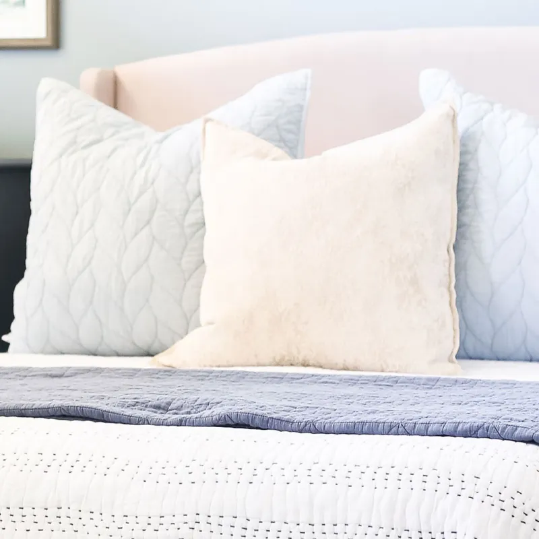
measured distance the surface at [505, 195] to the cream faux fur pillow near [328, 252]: 0.4 m
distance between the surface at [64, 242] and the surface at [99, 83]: 0.7 m
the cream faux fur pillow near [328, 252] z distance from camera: 2.4 m
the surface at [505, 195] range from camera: 2.5 m
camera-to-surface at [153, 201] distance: 2.6 m
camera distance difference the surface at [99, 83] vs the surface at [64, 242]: 0.6 m
